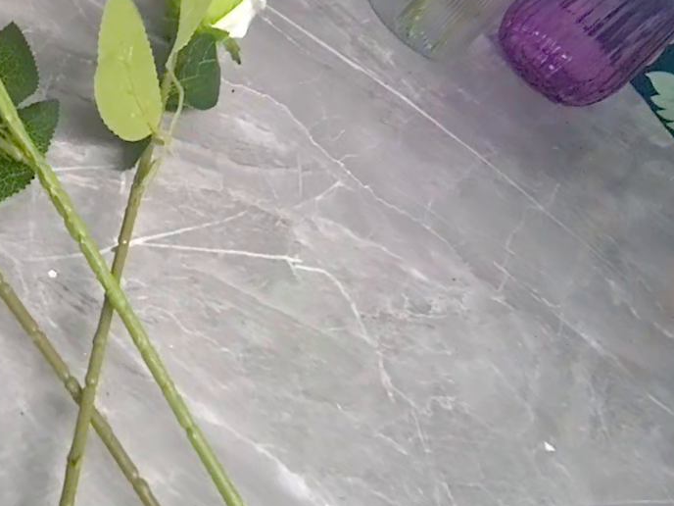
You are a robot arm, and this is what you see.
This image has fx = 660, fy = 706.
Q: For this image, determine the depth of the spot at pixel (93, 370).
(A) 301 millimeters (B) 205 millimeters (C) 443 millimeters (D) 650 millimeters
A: (B) 205 millimeters
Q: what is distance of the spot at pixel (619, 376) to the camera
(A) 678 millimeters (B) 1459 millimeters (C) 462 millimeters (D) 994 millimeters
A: (C) 462 millimeters
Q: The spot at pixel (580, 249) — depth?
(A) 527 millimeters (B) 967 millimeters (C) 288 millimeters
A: (A) 527 millimeters
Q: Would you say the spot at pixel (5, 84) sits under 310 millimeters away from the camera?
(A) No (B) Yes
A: (B) Yes
